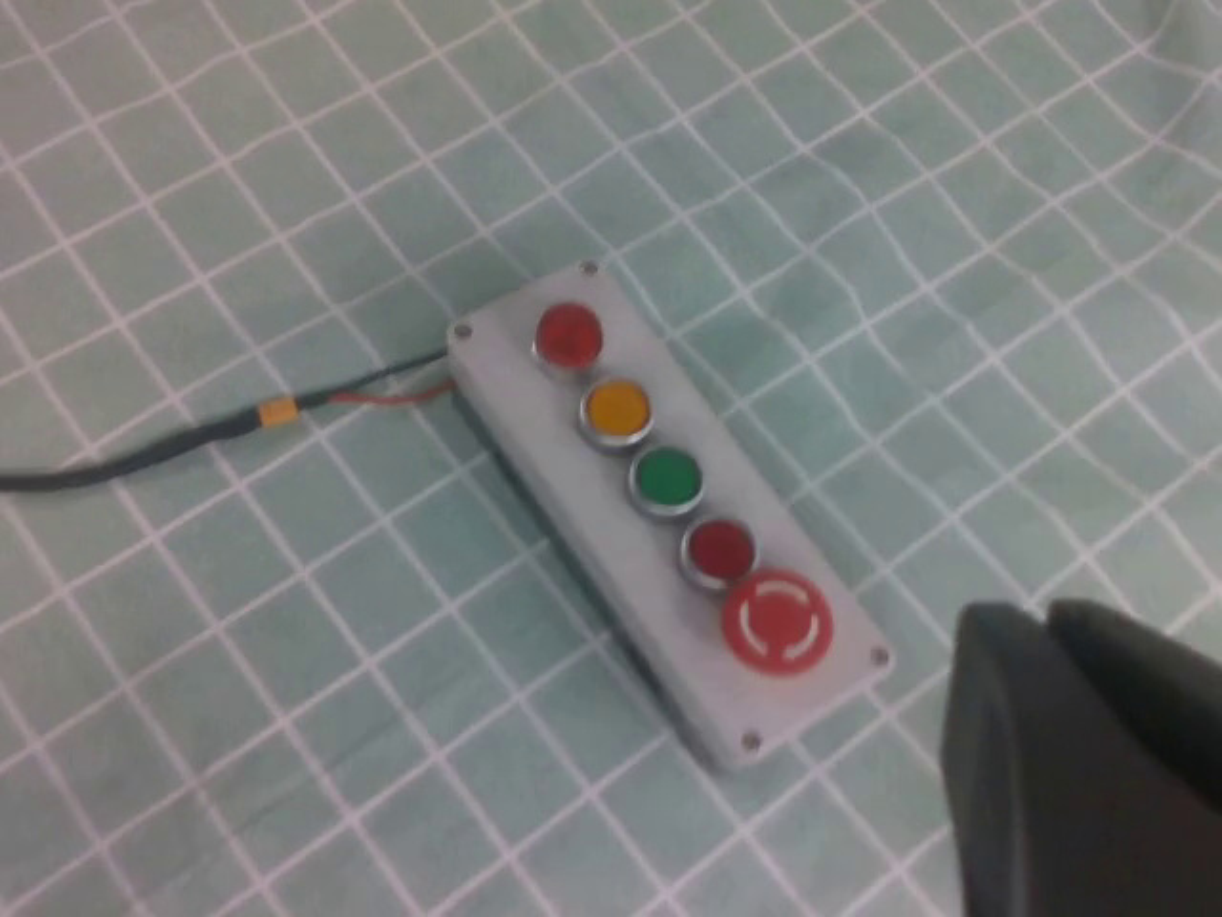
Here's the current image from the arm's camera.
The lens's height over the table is 0.470 m.
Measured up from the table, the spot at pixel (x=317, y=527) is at 0.000 m.
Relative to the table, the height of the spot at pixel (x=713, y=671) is 0.066 m.
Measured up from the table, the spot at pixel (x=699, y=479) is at 0.078 m.
